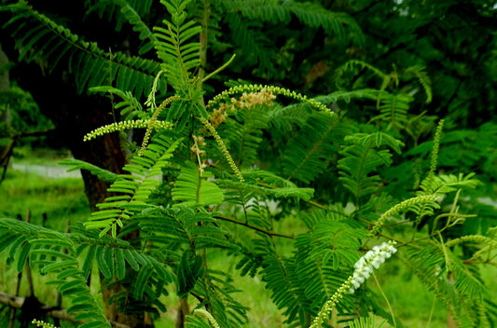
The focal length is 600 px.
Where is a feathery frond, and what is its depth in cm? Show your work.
Pixel: (133, 186)
Endpoints: (100, 235), (180, 139)
Size in the image = √((180 - 100)² + (235 - 139)²) = 125 px
Real size ≈ 8.2 cm
Depth = focal length · real size / size in the image = 600 · 8.2 / 125 = 39.4 cm
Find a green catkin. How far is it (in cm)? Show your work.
Pixel: (268, 88)
Endpoints: (213, 97), (334, 113)
Size in the image = √((334 - 213)² + (113 - 97)²) = 122 px
Real size ≈ 9.2 cm
Depth = focal length · real size / size in the image = 600 · 9.2 / 122 = 45.2 cm
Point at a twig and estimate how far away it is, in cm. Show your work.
Pixel: (255, 227)
Endpoints: (214, 216), (293, 238)
Size in the image = √((293 - 214)² + (238 - 216)²) = 82 px
Real size ≈ 7.3 cm
Depth = focal length · real size / size in the image = 600 · 7.3 / 82 = 53.4 cm
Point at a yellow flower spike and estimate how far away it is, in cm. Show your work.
Pixel: (223, 148)
Endpoints: (200, 116), (243, 181)
Size in the image = √((243 - 200)² + (181 - 116)²) = 78 px
Real size ≈ 5.5 cm
Depth = focal length · real size / size in the image = 600 · 5.5 / 78 = 42.3 cm
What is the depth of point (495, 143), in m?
0.664
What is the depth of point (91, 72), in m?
0.552
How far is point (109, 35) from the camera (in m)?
0.752
